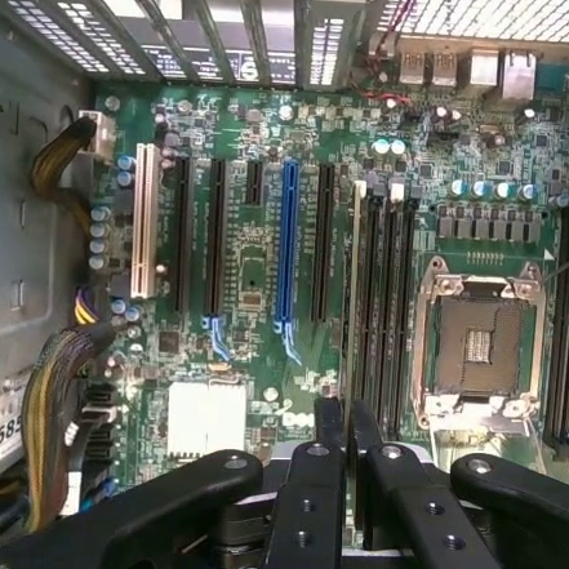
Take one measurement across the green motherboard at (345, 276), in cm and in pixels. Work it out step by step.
Real size ≈ 26.4 cm
Endpoints: (93, 272), (552, 280)
Size in the image = sqrt((552 - 93)^2 + (280 - 272)^2) = 459 px
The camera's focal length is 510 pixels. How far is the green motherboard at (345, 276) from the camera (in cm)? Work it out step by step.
Depth = focal length * real size / size in the image = 510 * 26.4 / 459 = 29.3 cm
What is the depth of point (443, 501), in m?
0.088
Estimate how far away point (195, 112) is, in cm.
29.0
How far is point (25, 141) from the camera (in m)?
0.233
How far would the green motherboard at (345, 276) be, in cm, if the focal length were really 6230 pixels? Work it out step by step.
Depth = focal length * real size / size in the image = 6230 * 26.4 / 459 = 358.3 cm
